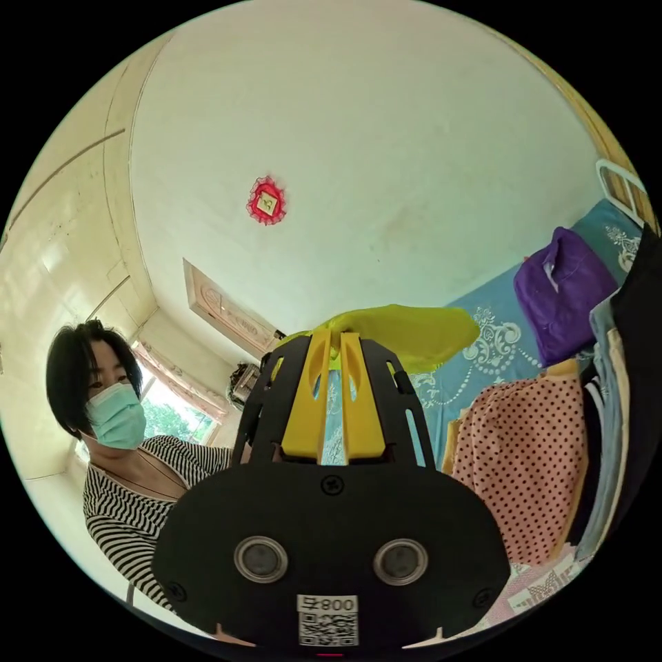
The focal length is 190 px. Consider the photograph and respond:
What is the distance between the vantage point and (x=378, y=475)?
0.05 meters

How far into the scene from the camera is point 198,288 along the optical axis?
1739 mm

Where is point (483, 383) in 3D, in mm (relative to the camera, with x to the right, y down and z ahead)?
(418, 137, 433)

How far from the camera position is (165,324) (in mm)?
2464

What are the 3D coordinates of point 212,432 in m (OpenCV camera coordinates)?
(-1.818, 1.456, 2.347)

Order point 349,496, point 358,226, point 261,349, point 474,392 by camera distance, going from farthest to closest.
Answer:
point 261,349, point 358,226, point 474,392, point 349,496

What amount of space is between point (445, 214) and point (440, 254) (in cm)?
16.3

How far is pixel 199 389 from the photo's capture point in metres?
2.43

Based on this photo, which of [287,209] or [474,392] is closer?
[474,392]

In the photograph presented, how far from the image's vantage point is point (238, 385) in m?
2.19

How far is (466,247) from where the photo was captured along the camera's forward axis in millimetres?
592

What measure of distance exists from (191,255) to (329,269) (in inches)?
47.17

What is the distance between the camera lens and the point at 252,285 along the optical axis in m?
1.23

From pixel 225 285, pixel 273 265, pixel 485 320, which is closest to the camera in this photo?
pixel 485 320

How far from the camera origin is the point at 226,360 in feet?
9.20

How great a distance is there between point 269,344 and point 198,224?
1.33 meters

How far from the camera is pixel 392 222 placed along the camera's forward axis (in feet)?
2.10

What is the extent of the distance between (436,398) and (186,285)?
229.3 centimetres

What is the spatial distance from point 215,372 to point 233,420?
2.643 feet

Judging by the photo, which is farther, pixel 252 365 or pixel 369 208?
pixel 252 365

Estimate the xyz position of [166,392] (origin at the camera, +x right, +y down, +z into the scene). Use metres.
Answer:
(-2.612, 0.907, 2.273)

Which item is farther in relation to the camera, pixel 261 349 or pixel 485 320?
pixel 261 349

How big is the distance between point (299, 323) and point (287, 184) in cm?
88.8
